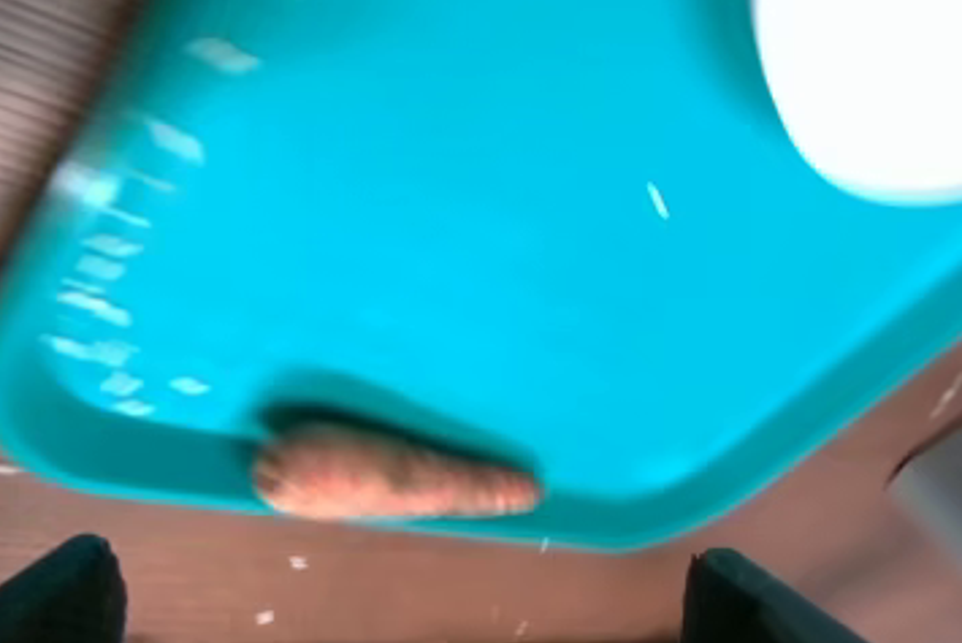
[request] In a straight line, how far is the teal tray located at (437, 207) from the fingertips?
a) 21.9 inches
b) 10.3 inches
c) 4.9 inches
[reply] c
